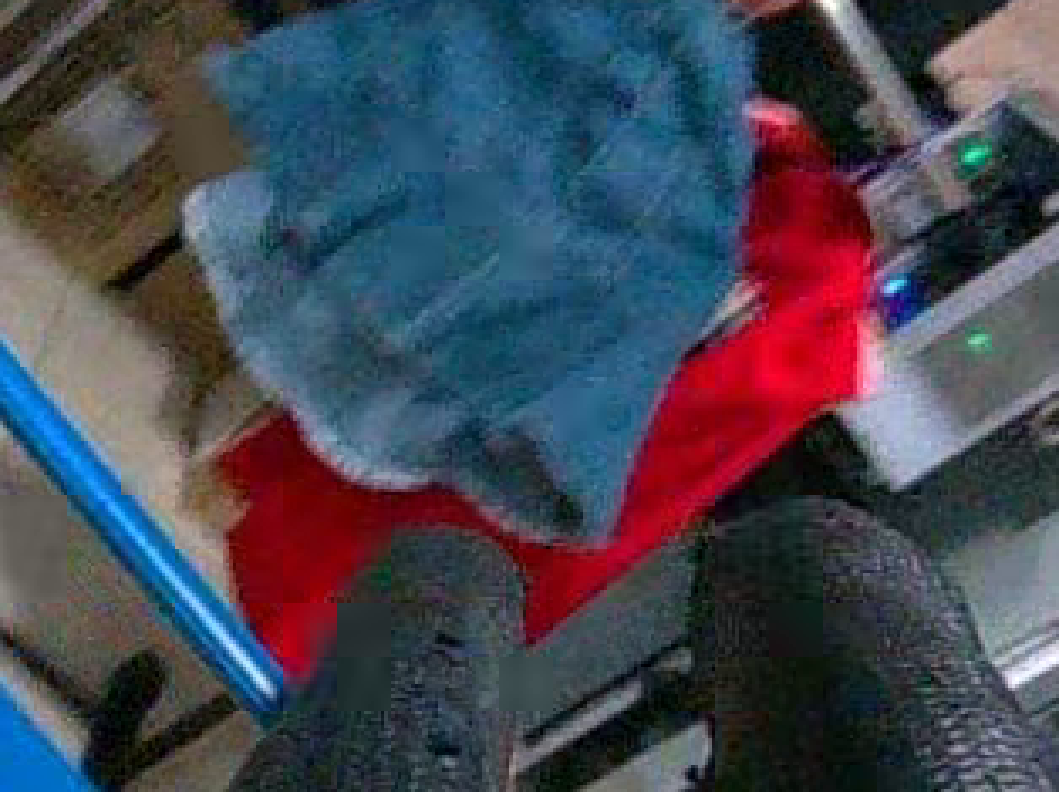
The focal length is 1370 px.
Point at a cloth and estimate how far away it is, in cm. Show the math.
Position in the image: (473, 240)
Edges: (256, 162), (730, 280)
Apparent size = sqrt((730 - 256)^2 + (280 - 162)^2) = 488 px
True size: about 34.1 cm
Depth = focal length * true size / apparent size = 1370 * 34.1 / 488 = 95.7 cm
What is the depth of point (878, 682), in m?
0.071
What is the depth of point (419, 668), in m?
0.077
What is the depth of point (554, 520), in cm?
85.7
